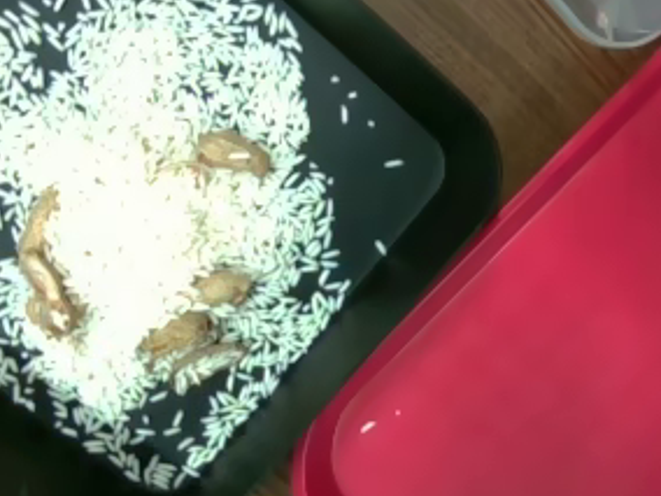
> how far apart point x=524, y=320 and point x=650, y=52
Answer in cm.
about 10.5 cm
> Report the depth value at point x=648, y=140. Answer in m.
about 0.263 m
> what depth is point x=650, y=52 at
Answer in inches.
about 10.3 in
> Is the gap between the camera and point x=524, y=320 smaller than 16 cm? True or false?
false
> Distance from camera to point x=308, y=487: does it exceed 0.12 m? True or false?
true
